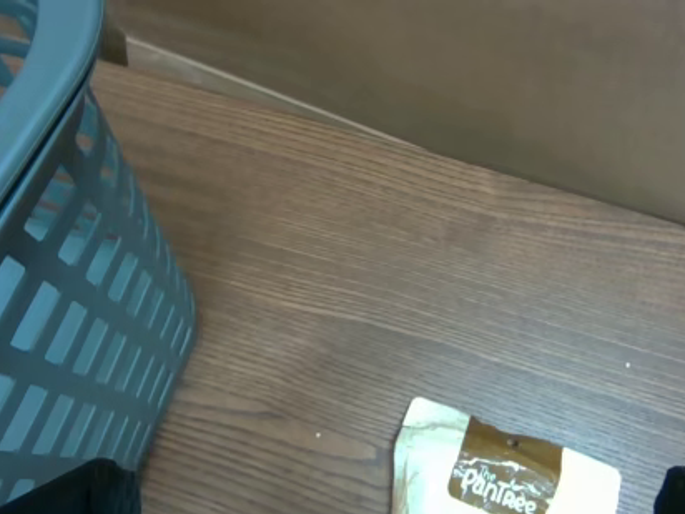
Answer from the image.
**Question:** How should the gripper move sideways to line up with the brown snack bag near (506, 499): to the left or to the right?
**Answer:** right

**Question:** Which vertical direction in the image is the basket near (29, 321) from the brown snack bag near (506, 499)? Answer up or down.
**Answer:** up

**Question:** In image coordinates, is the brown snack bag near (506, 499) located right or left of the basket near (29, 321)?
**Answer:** right

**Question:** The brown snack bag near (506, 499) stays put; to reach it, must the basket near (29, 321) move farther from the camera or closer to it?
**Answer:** farther

